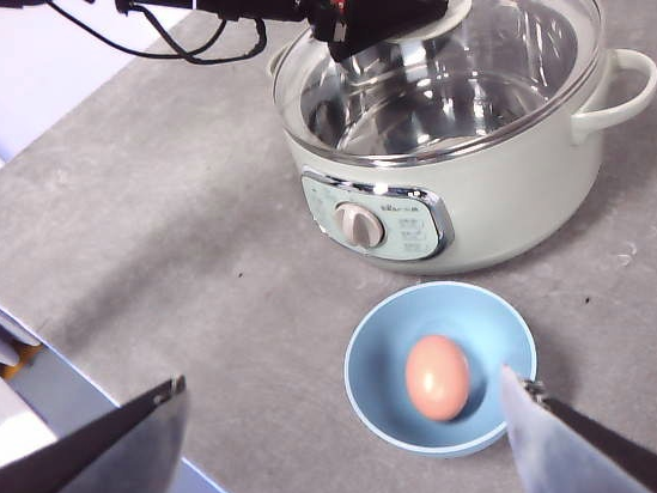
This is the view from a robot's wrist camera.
Which side should I shove the blue bowl at x=463, y=311 from, right or left, so it slides out of the frame across the closer side edge?
Left
If the camera had to dodge the blue bowl at x=463, y=311, which way should it dodge, right or left?
Left
